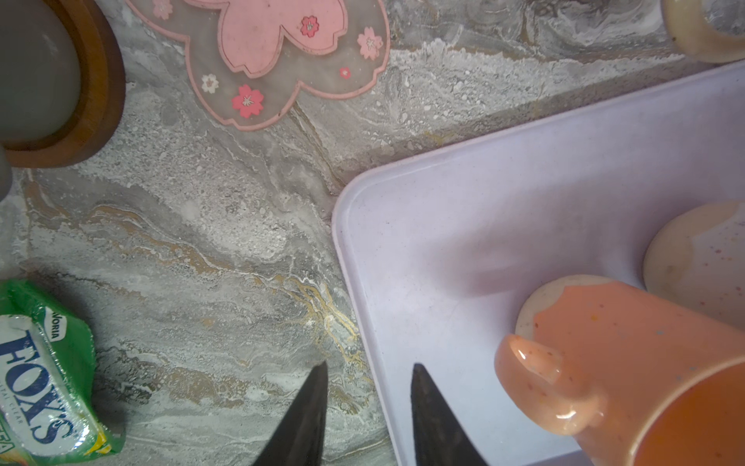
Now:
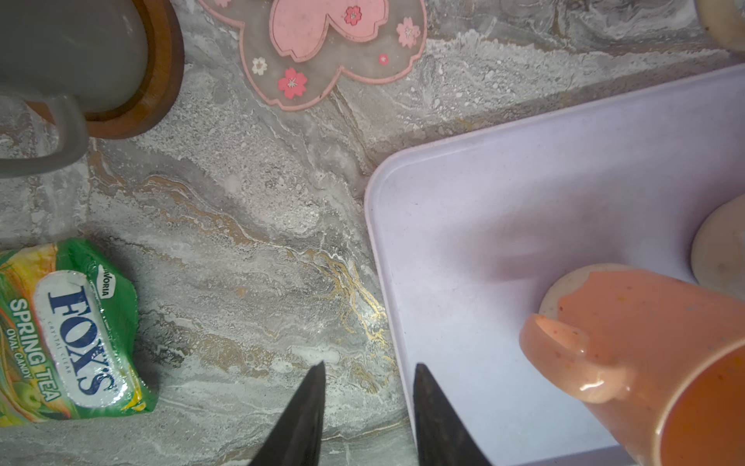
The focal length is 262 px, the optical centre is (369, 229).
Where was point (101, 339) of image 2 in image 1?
[55, 384]
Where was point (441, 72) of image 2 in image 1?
[407, 84]
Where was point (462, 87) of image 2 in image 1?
[430, 100]
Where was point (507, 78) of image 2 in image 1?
[476, 89]
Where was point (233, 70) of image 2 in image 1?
[181, 88]
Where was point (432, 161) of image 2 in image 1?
[402, 178]
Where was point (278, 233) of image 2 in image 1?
[243, 260]
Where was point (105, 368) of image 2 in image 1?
[61, 414]
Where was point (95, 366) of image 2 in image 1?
[50, 413]
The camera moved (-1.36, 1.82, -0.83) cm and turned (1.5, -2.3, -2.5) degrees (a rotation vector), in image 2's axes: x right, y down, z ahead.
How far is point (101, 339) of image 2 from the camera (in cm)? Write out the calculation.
In image 1: (55, 384)
Lens distortion: small, but non-square pixels can throw off triangulation
Estimated depth ≈ 18.6 cm
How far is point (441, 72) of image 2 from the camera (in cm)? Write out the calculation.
In image 1: (407, 84)
Lens distortion: small, but non-square pixels can throw off triangulation
Estimated depth ≈ 17.2 cm
